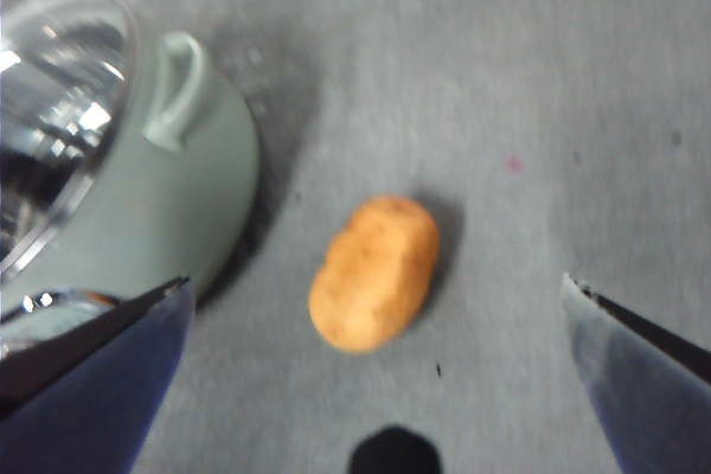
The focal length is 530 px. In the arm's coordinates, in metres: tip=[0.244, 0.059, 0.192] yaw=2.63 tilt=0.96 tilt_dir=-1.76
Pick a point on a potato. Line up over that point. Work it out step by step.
Potato: pixel (370, 289)
Spot straight below the gripper: (531, 398)
Offset right in the image ≈ -0.067 m
Offset up in the image ≈ 0.050 m
Image right, in the arm's axes = (cos(yaw), sin(yaw)) = (cos(2.63), sin(2.63)) = (-0.872, 0.490)
Image up, in the arm's axes = (-sin(yaw), cos(yaw)) = (-0.490, -0.872)
Move = offset right * image right + offset up * image up = -0.067 * (-0.872, 0.490) + 0.050 * (-0.490, -0.872) = (0.034, -0.076) m
New position = tip + move = (0.244, 0.059) + (0.034, -0.076) = (0.278, -0.017) m
Distance to move = sqrt(0.034^2 + (-0.076)^2) = 0.083 m
Lined up to begin with (within 0.02 m)? 0.083 >= 0.02, so no
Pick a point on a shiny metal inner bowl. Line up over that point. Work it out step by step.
Shiny metal inner bowl: pixel (66, 44)
Spot straight below the gripper: (531, 398)
Offset right in the image ≈ -0.288 m
Offset up in the image ≈ 0.247 m
Image right, in the arm's axes = (cos(yaw), sin(yaw)) = (cos(2.63), sin(2.63)) = (-0.872, 0.490)
Image up, in the arm's axes = (-sin(yaw), cos(yaw)) = (-0.490, -0.872)
Move = offset right * image right + offset up * image up = -0.288 * (-0.872, 0.490) + 0.247 * (-0.490, -0.872) = (0.130, -0.357) m
New position = tip + move = (0.244, 0.059) + (0.130, -0.357) = (0.374, -0.298) m
Distance to move = sqrt(0.130^2 + (-0.357)^2) = 0.380 m
Lined up to begin with (within 0.02 m)? 0.380 >= 0.02, so no
